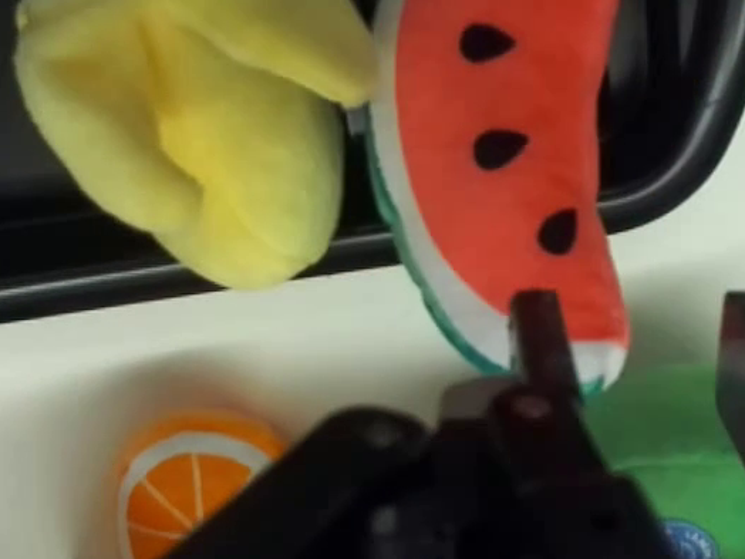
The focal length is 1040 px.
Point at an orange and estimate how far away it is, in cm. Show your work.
Position in the image: (205, 450)
Endpoints: (116, 524), (243, 416)
Size in the image = sqrt((243 - 116)^2 + (524 - 416)^2) = 167 px
Actual size ≈ 4.4 cm
Distance = focal length * actual size / size in the image = 1040 * 4.4 / 167 = 27.4 cm
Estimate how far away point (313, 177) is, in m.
0.230
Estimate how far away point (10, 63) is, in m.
0.274
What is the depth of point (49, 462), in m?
0.322
